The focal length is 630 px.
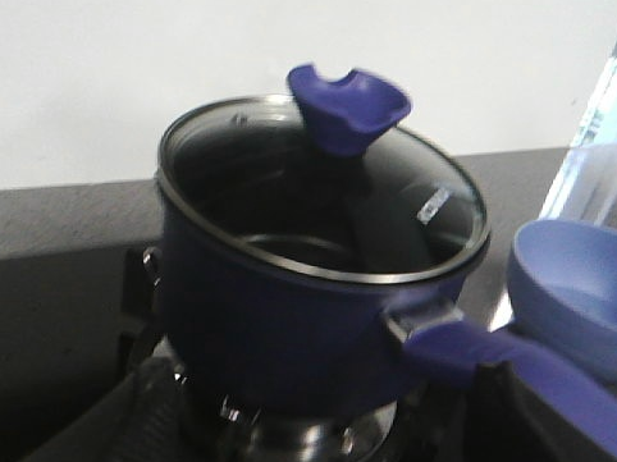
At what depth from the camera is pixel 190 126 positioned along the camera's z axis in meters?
0.337

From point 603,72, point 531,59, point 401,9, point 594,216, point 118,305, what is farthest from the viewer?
point 603,72

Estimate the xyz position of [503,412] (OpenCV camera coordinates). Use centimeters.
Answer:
(3.0, 2.8, 9.6)

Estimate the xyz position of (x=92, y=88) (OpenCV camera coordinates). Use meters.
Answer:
(-0.171, -0.113, 0.509)

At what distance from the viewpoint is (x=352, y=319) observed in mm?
263

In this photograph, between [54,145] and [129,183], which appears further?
[129,183]

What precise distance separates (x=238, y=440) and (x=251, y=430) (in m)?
0.015

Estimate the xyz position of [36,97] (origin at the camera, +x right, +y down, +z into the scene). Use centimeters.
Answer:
(-20.8, -10.2, 49.3)

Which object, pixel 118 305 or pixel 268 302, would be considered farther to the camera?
pixel 118 305

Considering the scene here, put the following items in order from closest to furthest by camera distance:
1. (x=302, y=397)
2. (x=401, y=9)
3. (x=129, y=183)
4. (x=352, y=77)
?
(x=302, y=397) → (x=352, y=77) → (x=129, y=183) → (x=401, y=9)

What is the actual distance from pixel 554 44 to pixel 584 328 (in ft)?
1.477

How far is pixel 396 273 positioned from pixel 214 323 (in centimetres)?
8.5

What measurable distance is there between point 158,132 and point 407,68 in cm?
26.5

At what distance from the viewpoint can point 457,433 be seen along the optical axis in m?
0.395

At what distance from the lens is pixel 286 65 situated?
580mm

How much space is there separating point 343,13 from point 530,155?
0.352 metres

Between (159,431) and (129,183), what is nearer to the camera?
(159,431)

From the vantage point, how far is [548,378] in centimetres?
21.8

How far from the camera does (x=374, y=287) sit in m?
0.256

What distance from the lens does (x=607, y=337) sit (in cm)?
39.7

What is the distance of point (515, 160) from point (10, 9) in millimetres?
570

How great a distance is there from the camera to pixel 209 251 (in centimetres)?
26.7

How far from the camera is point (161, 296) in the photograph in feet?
1.065
